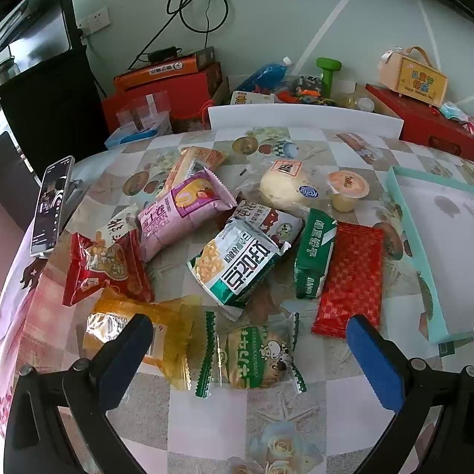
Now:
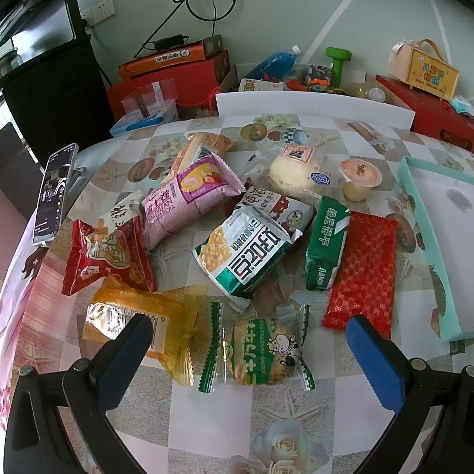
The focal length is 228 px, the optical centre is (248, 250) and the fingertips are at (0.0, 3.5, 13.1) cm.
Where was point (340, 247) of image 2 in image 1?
[327, 257]
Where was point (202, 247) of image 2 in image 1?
[196, 259]
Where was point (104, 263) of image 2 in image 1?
[103, 275]
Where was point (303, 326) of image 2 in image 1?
[294, 333]
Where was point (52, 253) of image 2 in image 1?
[51, 264]
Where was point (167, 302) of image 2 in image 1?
[165, 312]
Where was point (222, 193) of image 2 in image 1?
[214, 207]
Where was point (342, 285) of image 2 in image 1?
[331, 293]
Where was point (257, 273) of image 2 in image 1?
[248, 284]
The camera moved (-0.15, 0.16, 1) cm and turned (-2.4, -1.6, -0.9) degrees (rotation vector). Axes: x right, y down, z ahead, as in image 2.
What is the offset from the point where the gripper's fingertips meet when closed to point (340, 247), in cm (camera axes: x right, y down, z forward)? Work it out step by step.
Same point in image 1: (327, 257)
Lens distortion: small
Without the rotation = (327, 257) rotated by (2.4, 1.6, 0.9) degrees = (334, 249)
Shift in x = 334 - 340 = -6 px, too small to triangulate
Depth ≈ 15.2 cm
Right of the camera ≈ 6.5 cm
Down from the camera ≈ -0.3 cm
From the fingertips = (right, down, depth) - fingertips = (6.5, -0.3, 15.2) - (0.0, 3.5, 13.1) = (6.5, -3.8, 2.1) cm
Between the fingers? no
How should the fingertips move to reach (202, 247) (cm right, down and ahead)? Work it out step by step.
Same point in image 1: (196, 259)
Lens distortion: small
Without the rotation = (196, 259) rotated by (2.4, 1.6, 0.9) degrees = (203, 249)
Shift in y = 249 - 247 = 2 px, too small to triangulate
Depth ≈ 18.0 cm
Right of the camera = (x - centre x) × depth / focal length = (202 - 248) × 18.0 / 228 = -3.6 cm
Down from the camera = (y - centre y) × depth / focal length = (247 - 250) × 18.0 / 228 = -0.2 cm
From the fingertips = (right, down, depth) - fingertips = (-3.6, -0.2, 18.0) - (0.0, 3.5, 13.1) = (-3.6, -3.7, 4.9) cm
Between the fingers? no
